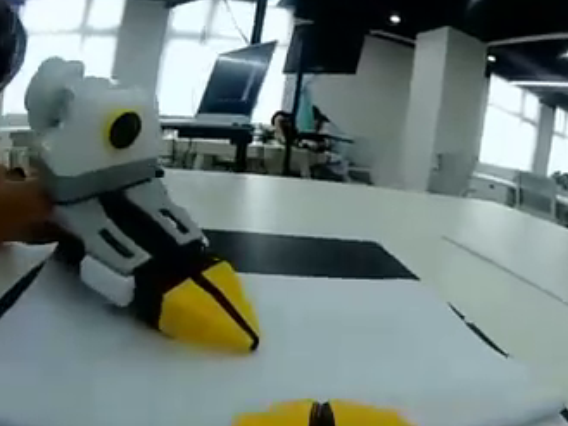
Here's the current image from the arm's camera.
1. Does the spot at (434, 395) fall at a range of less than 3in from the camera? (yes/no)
No
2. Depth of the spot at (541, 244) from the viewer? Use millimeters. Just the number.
536
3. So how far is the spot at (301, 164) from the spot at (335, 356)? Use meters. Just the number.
2.181
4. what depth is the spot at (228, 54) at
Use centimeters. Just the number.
112.1
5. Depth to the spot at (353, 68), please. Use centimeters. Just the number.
186.1
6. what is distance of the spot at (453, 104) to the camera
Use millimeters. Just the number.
4094
